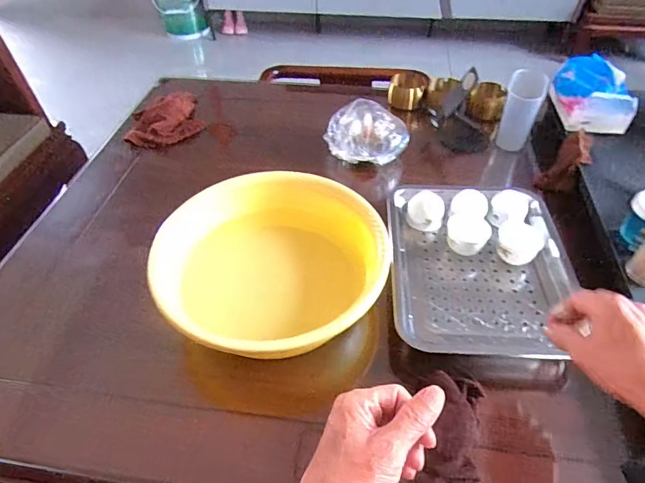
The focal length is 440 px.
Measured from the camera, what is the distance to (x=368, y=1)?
2.221 m

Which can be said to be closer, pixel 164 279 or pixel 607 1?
pixel 164 279

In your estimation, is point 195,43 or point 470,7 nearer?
point 470,7

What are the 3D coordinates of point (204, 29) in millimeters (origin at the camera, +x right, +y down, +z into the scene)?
(-672, -1210, 2496)

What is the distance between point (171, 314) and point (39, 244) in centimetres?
33.8

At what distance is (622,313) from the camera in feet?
1.208

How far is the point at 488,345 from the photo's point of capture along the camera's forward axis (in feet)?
1.738

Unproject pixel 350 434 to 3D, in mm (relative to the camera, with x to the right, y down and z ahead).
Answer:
(20, 137, 309)

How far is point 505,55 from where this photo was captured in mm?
2363

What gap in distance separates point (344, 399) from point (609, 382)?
211 mm

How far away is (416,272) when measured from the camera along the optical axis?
599mm

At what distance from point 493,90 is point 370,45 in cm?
188.4

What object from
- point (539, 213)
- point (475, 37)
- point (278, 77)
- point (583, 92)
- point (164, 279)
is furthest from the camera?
point (475, 37)

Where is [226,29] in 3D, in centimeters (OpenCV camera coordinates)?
(-55.0, -122.1, 251.2)

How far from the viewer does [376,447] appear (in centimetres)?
30.4

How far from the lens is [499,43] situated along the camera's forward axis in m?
2.333

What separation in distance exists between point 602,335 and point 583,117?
0.536 metres

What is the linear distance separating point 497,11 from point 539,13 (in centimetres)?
19.9

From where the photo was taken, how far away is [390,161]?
81.0cm

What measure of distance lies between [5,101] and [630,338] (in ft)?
4.380

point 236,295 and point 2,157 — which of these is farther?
point 2,157

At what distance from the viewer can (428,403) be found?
0.323 m

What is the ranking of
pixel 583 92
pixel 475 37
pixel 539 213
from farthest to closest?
1. pixel 475 37
2. pixel 583 92
3. pixel 539 213
